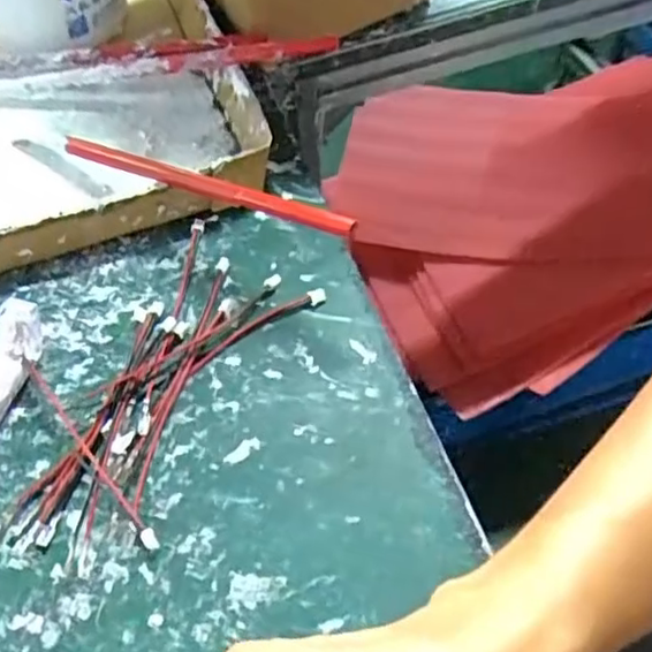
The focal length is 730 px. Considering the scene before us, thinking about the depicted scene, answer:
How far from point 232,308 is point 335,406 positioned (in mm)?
78

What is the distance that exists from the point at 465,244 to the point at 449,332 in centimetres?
13.5

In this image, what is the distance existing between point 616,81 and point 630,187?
0.205m

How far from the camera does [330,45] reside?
1.458ft

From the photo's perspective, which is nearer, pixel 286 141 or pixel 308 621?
pixel 308 621

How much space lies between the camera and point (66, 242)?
0.400m

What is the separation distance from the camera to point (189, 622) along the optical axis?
0.306 meters

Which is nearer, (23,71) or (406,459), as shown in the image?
(406,459)

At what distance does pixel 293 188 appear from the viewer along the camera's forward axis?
0.439 meters

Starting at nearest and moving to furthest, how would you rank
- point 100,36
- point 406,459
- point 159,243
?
point 406,459
point 159,243
point 100,36

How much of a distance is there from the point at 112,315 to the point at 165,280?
1.40 inches

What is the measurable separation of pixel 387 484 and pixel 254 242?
6.10 inches

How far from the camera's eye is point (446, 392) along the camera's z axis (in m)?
0.877

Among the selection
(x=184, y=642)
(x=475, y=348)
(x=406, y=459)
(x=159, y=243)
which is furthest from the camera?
(x=475, y=348)

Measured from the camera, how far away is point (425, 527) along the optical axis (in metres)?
0.332

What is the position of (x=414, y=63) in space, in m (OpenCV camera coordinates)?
(0.065, -0.195, 0.543)

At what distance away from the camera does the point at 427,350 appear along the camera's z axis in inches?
35.79

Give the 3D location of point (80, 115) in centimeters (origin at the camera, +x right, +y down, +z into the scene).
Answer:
(-16.6, -14.2, 47.1)

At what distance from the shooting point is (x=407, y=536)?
1.083 feet

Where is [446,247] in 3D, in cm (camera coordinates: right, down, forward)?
(15.7, -10.5, 97.9)

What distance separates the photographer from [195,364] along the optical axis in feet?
1.207

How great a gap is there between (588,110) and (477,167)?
0.170 metres
